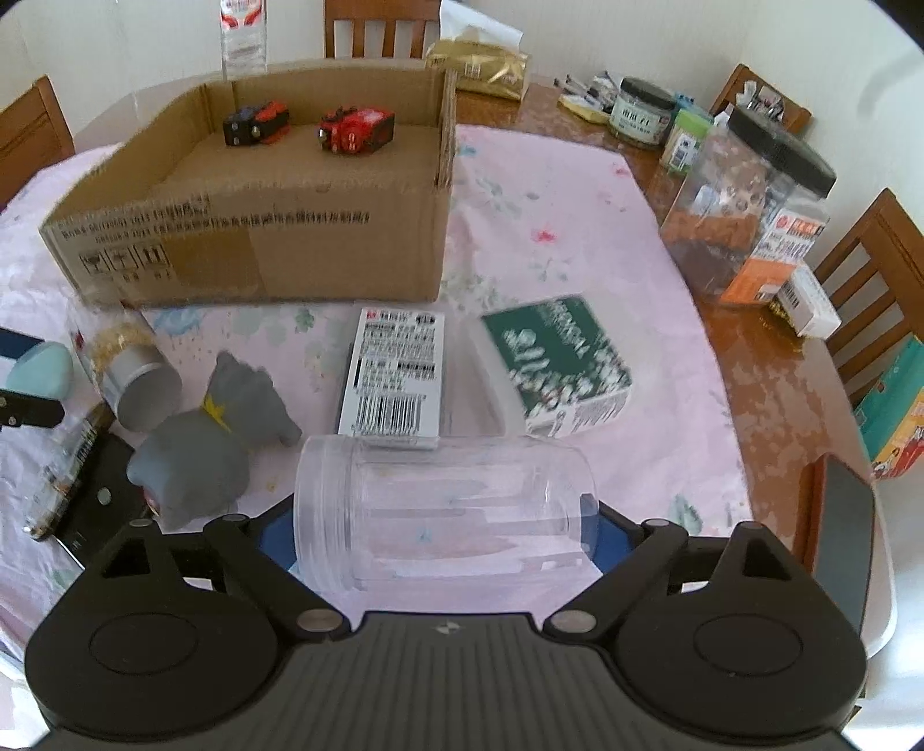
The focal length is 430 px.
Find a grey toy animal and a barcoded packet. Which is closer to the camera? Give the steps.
Grey toy animal: pixel (214, 434), depth: about 14.9 cm
Barcoded packet: pixel (396, 376), depth: about 20.3 cm
Depths: 14.9 < 20.3
Closer to the camera: grey toy animal
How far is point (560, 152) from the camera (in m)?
0.370
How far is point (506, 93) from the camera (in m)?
0.439
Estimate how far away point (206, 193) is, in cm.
16.1
